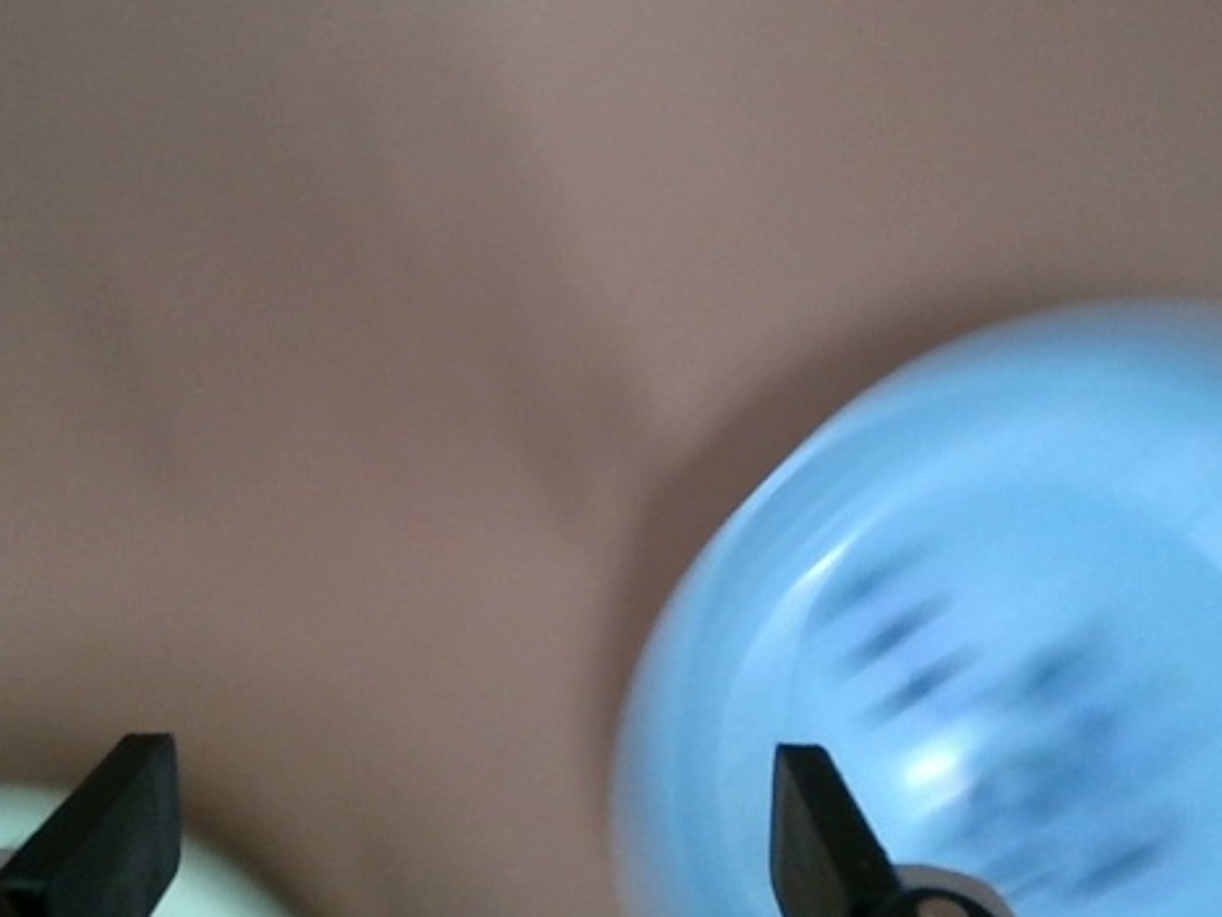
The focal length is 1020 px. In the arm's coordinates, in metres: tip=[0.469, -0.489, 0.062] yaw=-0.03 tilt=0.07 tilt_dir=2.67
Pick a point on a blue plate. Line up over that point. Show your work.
Blue plate: pixel (1050, 586)
Going straight down, the gripper lands at: (514, 663)
Gap right in the image ≈ 0.115 m
Gap up in the image ≈ 0.019 m
Image right, in the arm's axes = (cos(yaw), sin(yaw)) = (cos(-0.03), sin(-0.03)) = (1.000, -0.030)
Image up, in the arm's axes = (-sin(yaw), cos(yaw)) = (0.030, 1.000)
Move = gap right · image right + gap up · image up = 0.115 · (1.000, -0.030) + 0.019 · (0.030, 1.000) = (0.116, 0.016) m
New position = tip + move = (0.469, -0.489) + (0.116, 0.016) = (0.585, -0.473) m
Length of the move = √(0.116² + 0.016²) = 0.117 m
Already lined up (within 0.02 m)? 0.117 ≥ 0.02, so no
